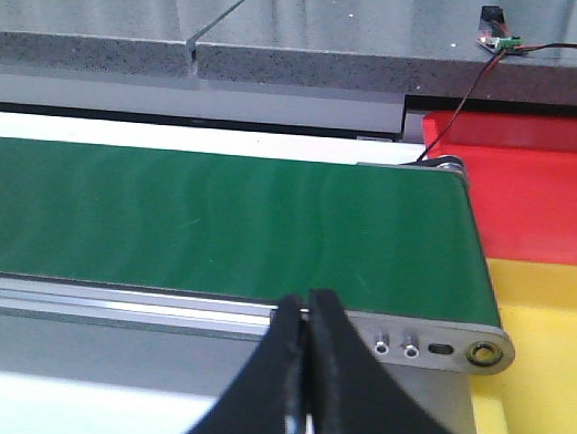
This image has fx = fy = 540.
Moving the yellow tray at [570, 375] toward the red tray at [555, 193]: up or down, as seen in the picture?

Up.

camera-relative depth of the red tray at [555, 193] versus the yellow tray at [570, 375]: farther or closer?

Farther.

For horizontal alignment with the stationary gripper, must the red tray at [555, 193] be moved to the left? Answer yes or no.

Yes.

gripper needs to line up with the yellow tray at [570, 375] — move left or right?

Right.

